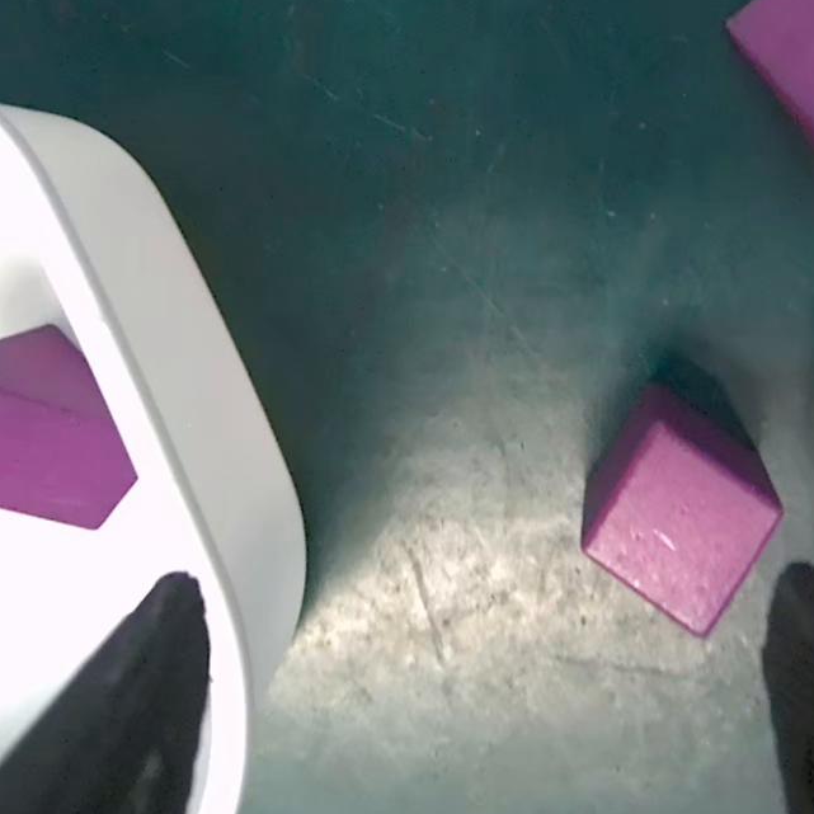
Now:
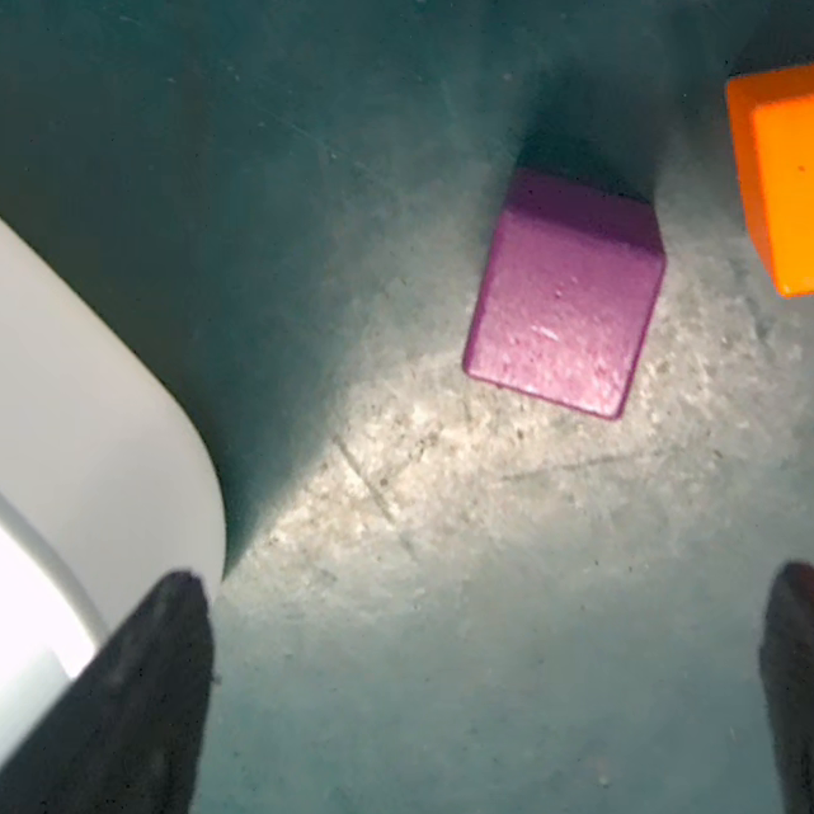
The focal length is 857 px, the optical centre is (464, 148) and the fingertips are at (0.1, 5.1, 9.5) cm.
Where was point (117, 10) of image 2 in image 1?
[355, 136]
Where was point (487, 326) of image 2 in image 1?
[614, 516]
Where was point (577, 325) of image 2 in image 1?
[692, 542]
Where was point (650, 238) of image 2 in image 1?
[765, 484]
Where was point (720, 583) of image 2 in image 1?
out of view
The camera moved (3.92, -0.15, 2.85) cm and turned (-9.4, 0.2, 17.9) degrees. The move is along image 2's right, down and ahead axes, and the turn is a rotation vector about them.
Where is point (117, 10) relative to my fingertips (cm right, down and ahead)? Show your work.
Same point in image 1: (355, 136)
Lens distortion: small
Without the rotation = (355, 136) rotated by (9.4, -0.2, -17.9) degrees = (330, 31)
Shift in x = 330 − 117 = 213 px
Pixels from centre = 330 − 464 = -134 px
Depth = (focal length × move right − pixels from centre × move ahead) ÷ shift = (857 × 3.92 − (-134) × 2.85) ÷ 213 = (3359.44 − (-381.9)) ÷ 213 = 3741.34 ÷ 213 = 17.6 cm
Right of the camera ≈ -7.1 cm
Down from the camera ≈ -2.6 cm
Offset = (right, down, depth) − fingertips = (-7.1, -2.6, 17.6) − (0.1, 5.1, 9.5) = (-7.2, -7.7, 8.1) cm
Between the fingers? no
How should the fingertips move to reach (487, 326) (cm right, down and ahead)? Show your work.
Same point in image 1: (614, 516)
Lens distortion: small
Without the rotation = (614, 516) rotated by (9.4, -0.2, -17.9) degrees = (683, 302)
Shift in x = 683 − 487 = 196 px
Pixels from centre = 683 − 464 = 219 px
Depth = (focal length × move right − pixels from centre × move ahead) ÷ shift = (857 × 3.92 − 219 × 2.85) ÷ 196 = (3359.44 − 624.15) ÷ 196 = 2735.29 ÷ 196 = 14.0 cm
Right of the camera ≈ 0.4 cm
Down from the camera ≈ 2.7 cm
Offset = (right, down, depth) − fingertips = (0.4, 2.7, 14.0) − (0.1, 5.1, 9.5) = (0.3, -2.4, 4.5) cm
Between the fingers? no
